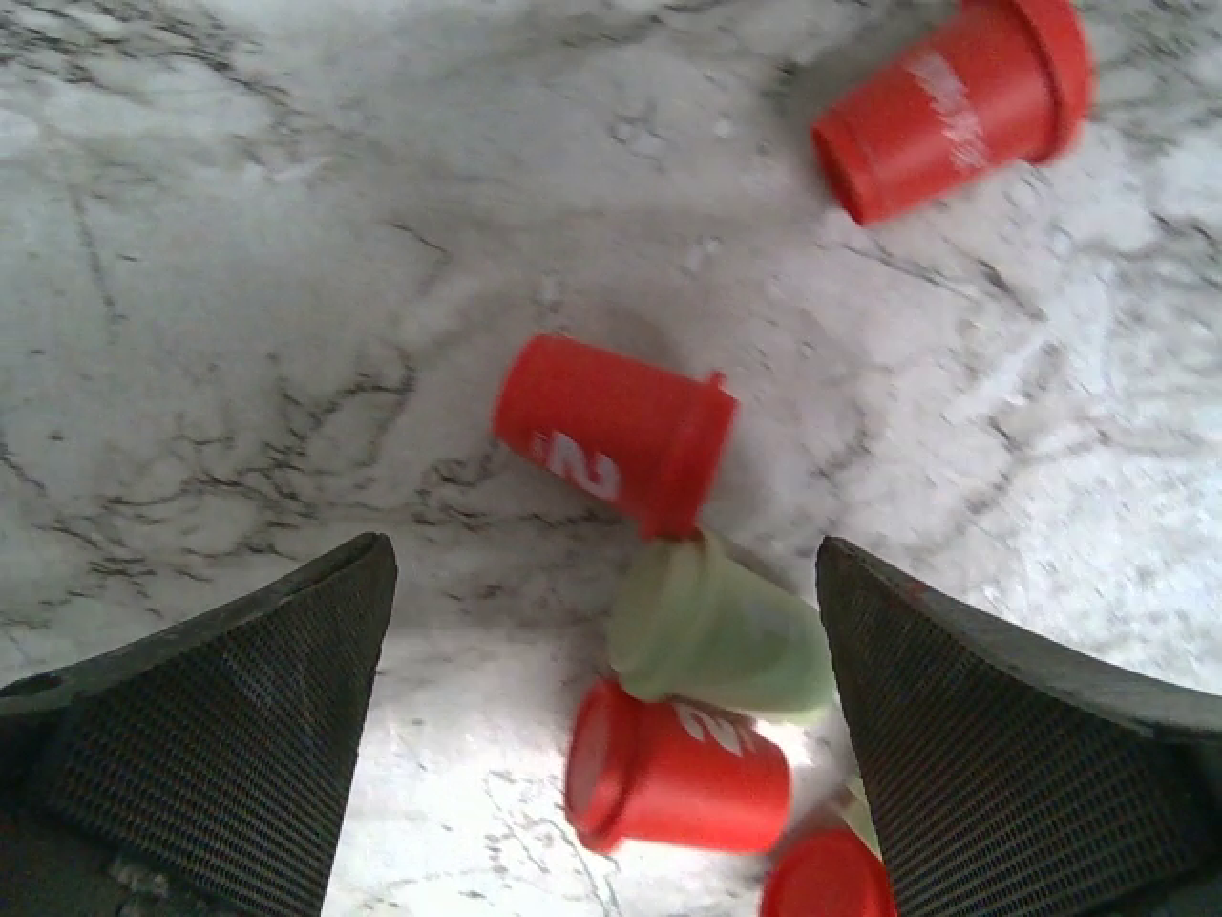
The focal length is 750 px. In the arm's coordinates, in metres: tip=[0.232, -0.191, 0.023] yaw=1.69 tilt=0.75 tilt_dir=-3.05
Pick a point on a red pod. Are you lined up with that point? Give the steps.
Red pod: pixel (680, 774)
Spot straight below the gripper: (580, 530)
Offset right in the picture ≈ 0.020 m
Offset up in the picture ≈ -0.042 m
Picture right, in the arm's axes = (cos(yaw), sin(yaw)) = (cos(1.69), sin(1.69)) = (-0.119, 0.993)
Picture up, in the arm's axes = (-sin(yaw), cos(yaw)) = (-0.993, -0.119)
Move = offset right × picture right + offset up × picture up = 0.020 × (-0.119, 0.993) + (-0.042) × (-0.993, -0.119) = (0.039, 0.025) m
Target = tip + move = (0.232, -0.191) + (0.039, 0.025) = (0.271, -0.166) m
Length of the move = √(0.039² + 0.025²) = 0.046 m
Lined up (within 0.02 m)? 0.046 ≥ 0.02, so no
